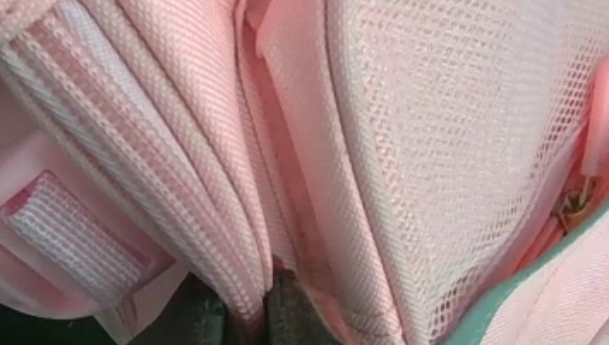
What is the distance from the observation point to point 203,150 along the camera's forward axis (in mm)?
105

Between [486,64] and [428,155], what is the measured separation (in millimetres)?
20

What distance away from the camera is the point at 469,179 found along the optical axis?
0.134m

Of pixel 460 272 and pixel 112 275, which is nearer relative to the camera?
pixel 112 275

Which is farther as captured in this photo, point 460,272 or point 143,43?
point 460,272

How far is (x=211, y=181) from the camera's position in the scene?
108 mm

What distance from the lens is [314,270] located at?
0.429 ft

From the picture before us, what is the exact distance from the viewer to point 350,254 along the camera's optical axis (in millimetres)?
123

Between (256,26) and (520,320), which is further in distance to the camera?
(520,320)

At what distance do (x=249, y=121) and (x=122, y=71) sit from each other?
0.074 feet

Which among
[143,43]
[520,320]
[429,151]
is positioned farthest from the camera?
[520,320]

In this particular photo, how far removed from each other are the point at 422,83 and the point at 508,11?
24mm

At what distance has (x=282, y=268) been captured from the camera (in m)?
0.130

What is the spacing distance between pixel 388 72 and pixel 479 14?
0.076 feet

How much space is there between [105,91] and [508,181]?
8.1 cm

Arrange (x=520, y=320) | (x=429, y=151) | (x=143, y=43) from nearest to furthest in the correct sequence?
(x=143, y=43) < (x=429, y=151) < (x=520, y=320)

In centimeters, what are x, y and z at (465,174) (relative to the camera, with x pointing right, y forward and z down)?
(2.8, 13.3, 0.0)

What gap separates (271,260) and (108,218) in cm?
2.9

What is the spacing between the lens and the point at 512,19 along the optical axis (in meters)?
0.132

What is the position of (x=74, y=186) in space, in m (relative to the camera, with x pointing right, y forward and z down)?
(-0.034, 0.109, 0.002)

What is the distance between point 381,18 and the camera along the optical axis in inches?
4.31

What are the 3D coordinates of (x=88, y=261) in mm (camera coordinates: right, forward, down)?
(-34, 114, 14)

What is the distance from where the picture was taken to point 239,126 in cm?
11.0
